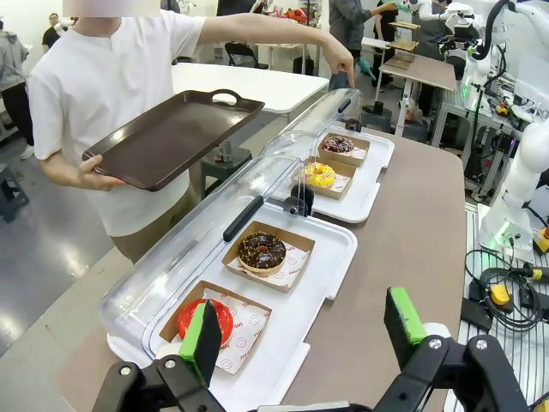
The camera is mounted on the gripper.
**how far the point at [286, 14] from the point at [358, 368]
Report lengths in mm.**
4124 millimeters.

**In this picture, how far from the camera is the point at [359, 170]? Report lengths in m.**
0.855 meters.

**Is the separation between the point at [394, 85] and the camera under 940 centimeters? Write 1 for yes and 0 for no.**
1

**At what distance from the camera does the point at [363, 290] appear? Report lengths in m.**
0.559 meters.

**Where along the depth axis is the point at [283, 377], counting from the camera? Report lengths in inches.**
16.2 inches.

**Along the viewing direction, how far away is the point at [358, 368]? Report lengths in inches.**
17.4 inches.

